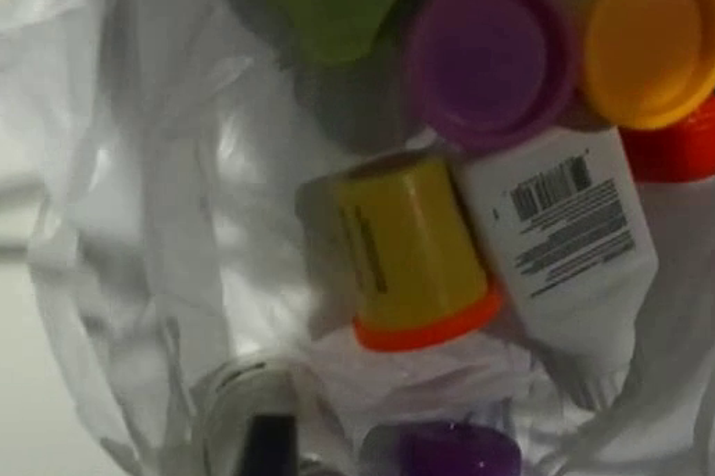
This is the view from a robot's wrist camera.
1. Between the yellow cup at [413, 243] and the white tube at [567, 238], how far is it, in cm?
5.5 centimetres.
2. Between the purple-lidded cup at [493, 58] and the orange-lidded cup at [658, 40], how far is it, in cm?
5.2 centimetres.
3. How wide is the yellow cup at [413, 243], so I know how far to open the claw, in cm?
4.1 centimetres.
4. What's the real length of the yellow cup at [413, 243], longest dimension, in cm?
6.1 centimetres.
